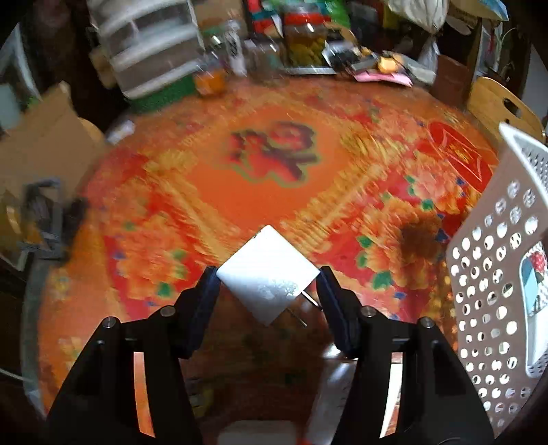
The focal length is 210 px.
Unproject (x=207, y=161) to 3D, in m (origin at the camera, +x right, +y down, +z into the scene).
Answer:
(-0.079, -0.070, 0.259)

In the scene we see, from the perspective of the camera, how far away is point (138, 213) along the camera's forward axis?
226mm

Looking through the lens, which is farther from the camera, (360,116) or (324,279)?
(360,116)

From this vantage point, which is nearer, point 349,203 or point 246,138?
point 349,203

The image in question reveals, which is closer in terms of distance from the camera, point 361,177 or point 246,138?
point 361,177

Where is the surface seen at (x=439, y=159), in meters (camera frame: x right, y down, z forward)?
(0.236, -0.077, 0.211)

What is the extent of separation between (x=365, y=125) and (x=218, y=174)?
21.8 centimetres

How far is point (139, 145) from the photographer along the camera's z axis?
0.33 meters

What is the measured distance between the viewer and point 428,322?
0.06 meters

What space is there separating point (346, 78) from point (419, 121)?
0.616 feet

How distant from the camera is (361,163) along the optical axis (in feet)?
0.72

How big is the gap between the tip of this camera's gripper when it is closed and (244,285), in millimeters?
30

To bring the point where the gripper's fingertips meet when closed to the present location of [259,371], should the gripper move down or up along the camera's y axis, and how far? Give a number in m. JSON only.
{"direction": "down", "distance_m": 0.079}

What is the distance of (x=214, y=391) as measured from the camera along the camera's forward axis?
11.4cm

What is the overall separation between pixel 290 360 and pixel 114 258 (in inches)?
8.40

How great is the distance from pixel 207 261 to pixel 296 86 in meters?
0.37

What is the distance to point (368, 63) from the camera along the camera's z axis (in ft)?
1.09

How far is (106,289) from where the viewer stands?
0.561ft

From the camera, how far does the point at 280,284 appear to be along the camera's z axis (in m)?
0.10

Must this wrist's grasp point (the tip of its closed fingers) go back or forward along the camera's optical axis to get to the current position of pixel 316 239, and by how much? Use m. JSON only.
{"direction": "forward", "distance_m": 0.046}

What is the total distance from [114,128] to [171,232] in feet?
1.52

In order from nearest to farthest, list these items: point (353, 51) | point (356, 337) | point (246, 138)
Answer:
1. point (356, 337)
2. point (246, 138)
3. point (353, 51)

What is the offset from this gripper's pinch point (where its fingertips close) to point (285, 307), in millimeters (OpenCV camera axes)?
(9, 12, -31)

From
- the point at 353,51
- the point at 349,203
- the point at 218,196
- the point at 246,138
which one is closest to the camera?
the point at 349,203

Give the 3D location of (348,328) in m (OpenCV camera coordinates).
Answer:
(0.029, 0.041, 0.064)

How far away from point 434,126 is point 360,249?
29.2cm

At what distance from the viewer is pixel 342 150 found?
0.776ft
